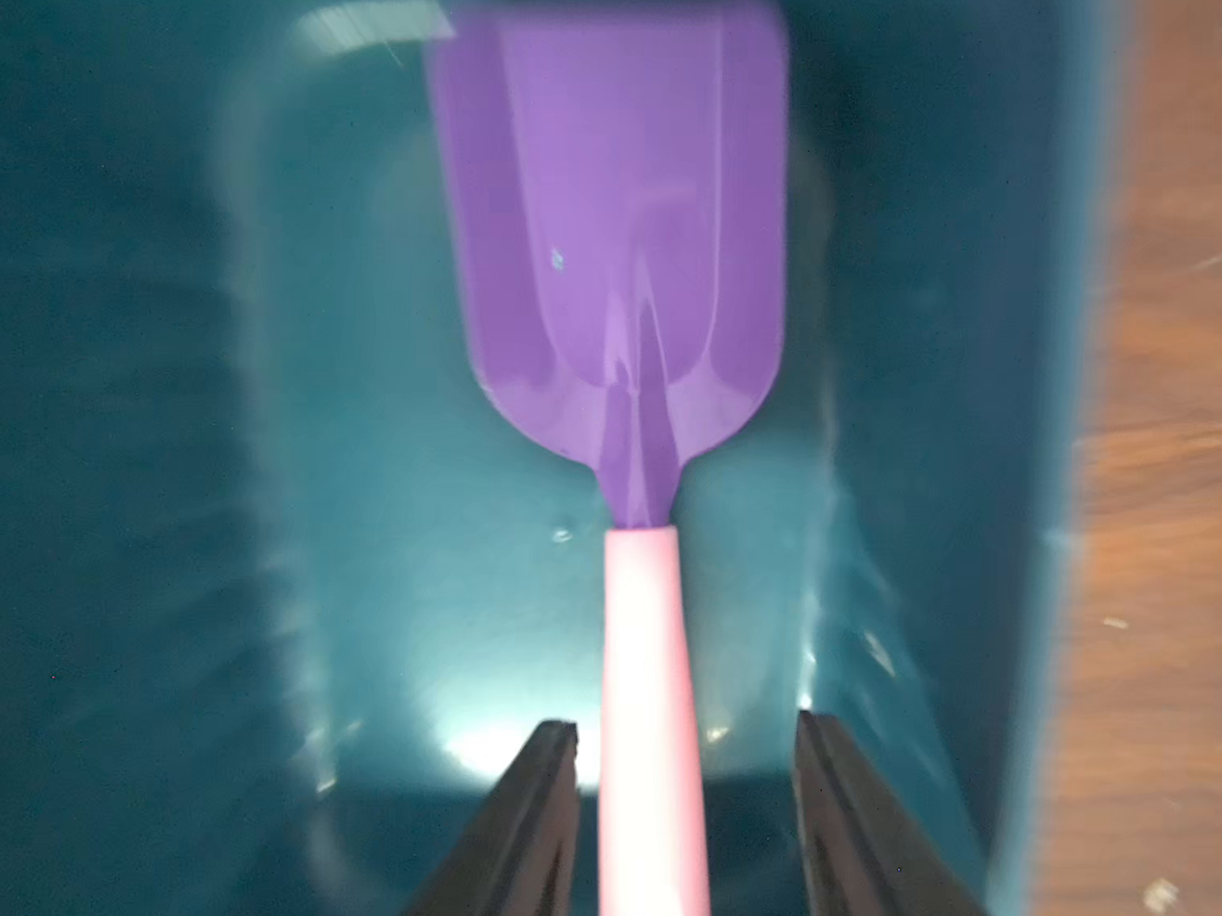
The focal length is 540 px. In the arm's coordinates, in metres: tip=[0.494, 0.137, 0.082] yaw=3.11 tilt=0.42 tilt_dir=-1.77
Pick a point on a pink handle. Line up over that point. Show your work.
Pink handle: pixel (647, 682)
Where the gripper would land: (658, 689)
Error right in the picture ≈ -0.002 m
Error up in the picture ≈ 0.002 m
Picture right, in the arm's axes = (cos(yaw), sin(yaw)) = (cos(3.11), sin(3.11)) = (-1.000, 0.032)
Picture up, in the arm's axes = (-sin(yaw), cos(yaw)) = (-0.032, -1.000)
Move = error right × picture right + error up × picture up = -0.002 × (-1.000, 0.032) + 0.002 × (-0.032, -1.000) = (0.002, -0.002) m
Target = tip + move = (0.494, 0.137) + (0.002, -0.002) = (0.496, 0.135) m
Length of the move = √(0.002² + (-0.002)²) = 0.003 m
Lined up to begin with (within 0.02 m)? 0.003 < 0.02, so yes
